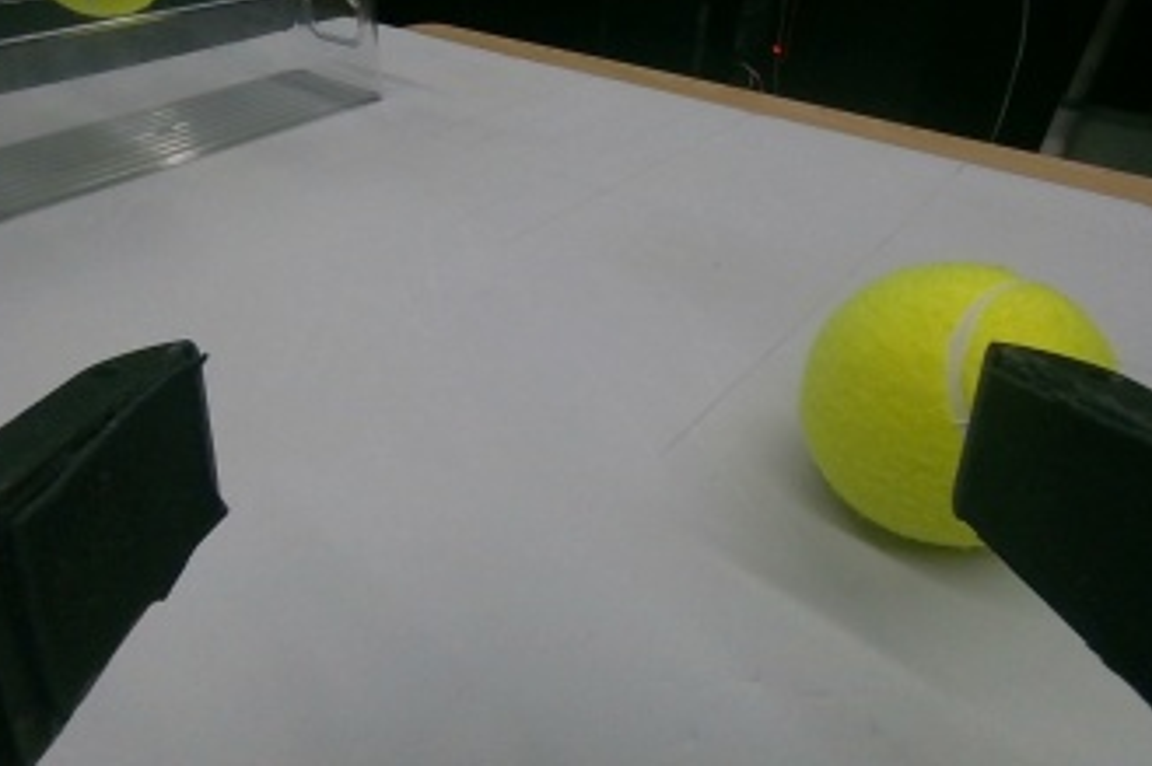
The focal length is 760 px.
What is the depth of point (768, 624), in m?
0.168
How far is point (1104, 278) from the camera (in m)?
0.290
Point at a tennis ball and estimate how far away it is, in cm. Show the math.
Pixel: (901, 344)
Edge pixels: (850, 501), (1018, 278)
Size in pixels = √((1018 - 850)² + (501 - 278)²) = 279 px
Real size ≈ 6.0 cm
Depth = focal length · real size / size in pixels = 760 · 6.0 / 279 = 16.3 cm
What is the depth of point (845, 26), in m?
1.602
